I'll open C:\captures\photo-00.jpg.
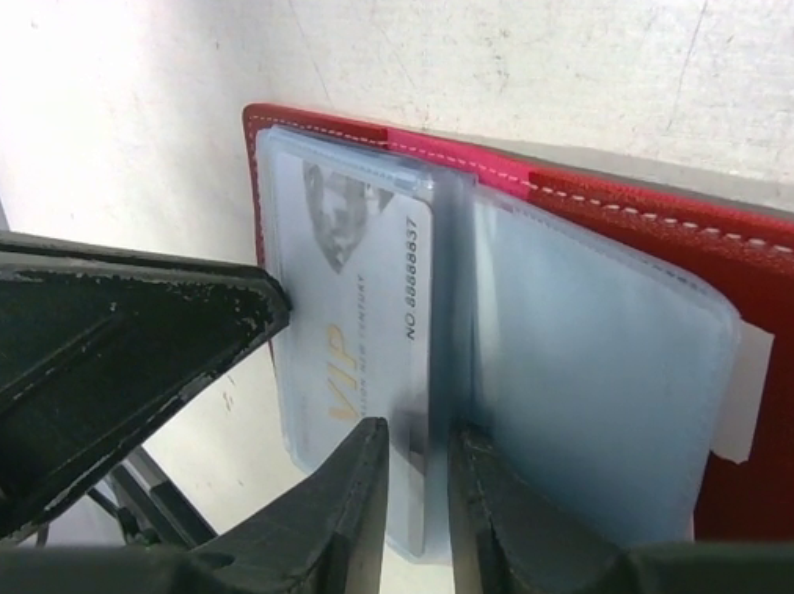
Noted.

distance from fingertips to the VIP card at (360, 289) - 3 centimeters.
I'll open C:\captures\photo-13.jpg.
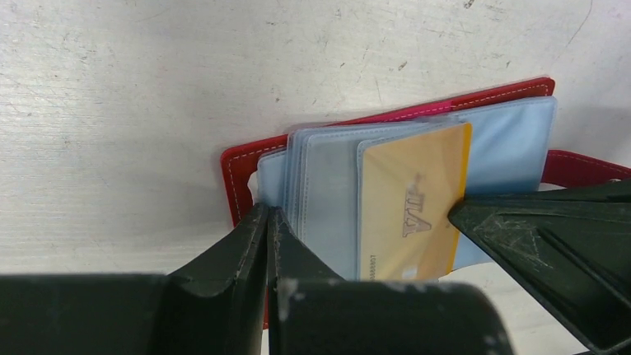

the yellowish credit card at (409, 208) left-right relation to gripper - Right.
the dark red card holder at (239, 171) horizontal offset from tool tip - 1 centimeter to the left.
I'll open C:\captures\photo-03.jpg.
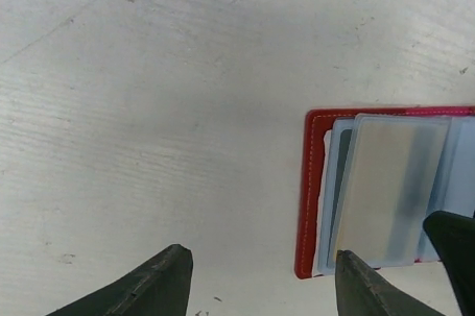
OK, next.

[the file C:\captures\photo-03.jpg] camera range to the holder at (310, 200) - 26 centimeters.
